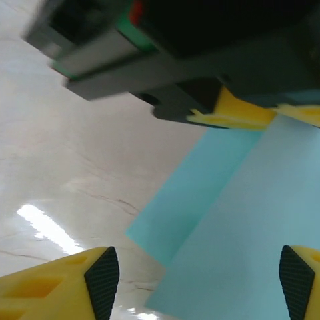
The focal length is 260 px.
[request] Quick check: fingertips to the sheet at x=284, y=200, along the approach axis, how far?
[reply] roughly 1.4 in
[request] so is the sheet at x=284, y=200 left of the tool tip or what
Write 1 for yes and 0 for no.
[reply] 0
